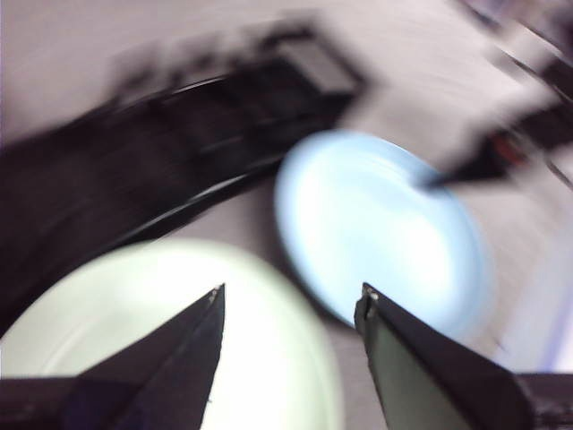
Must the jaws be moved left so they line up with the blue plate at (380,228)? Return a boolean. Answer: False
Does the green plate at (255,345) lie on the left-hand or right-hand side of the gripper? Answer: I'd say left.
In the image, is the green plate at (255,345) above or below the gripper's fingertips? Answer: The green plate at (255,345) appears below the gripper's fingertips in the image.
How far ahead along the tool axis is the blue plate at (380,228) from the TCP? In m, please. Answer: That'd be 0.251 m.
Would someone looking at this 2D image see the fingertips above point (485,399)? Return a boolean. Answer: True.
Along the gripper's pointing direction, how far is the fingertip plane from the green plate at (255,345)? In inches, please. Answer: It's 4.8 in.
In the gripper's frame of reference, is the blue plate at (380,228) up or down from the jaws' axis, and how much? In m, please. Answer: Shift 0.079 m down.
